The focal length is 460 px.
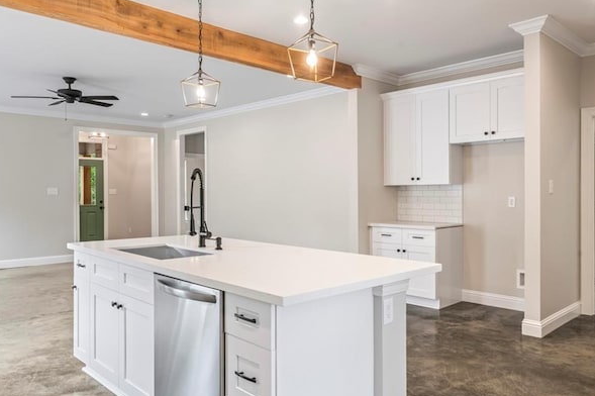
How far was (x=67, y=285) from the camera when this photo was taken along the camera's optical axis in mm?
5991

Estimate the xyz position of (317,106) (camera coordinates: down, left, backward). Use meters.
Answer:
(-1.23, -0.27, -6.22)

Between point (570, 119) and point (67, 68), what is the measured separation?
5199 mm

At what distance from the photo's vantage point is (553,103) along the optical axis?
4092mm

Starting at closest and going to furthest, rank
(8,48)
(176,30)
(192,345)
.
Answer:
(192,345) < (176,30) < (8,48)

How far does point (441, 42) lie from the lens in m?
4.42

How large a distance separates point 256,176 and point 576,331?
15.1ft

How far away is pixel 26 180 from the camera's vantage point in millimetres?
7514

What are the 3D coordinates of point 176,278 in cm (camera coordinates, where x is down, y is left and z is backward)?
(39, 59, -222)

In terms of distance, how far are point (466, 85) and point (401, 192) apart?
1496 mm

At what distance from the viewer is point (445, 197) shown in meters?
5.31

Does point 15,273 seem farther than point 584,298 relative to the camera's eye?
Yes

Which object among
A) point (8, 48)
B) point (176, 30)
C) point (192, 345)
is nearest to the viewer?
point (192, 345)

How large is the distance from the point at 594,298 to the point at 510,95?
2.17m

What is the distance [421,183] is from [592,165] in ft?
5.31

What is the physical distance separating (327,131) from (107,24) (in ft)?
11.1

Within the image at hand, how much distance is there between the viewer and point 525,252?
396cm

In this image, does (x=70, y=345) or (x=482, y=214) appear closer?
(x=70, y=345)

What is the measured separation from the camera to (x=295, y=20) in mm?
3809

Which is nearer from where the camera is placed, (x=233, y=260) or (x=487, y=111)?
(x=233, y=260)

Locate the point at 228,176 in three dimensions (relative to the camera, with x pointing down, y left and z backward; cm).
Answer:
(-36, 114, -762)

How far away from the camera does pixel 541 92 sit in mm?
3890

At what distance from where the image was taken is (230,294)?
1928mm
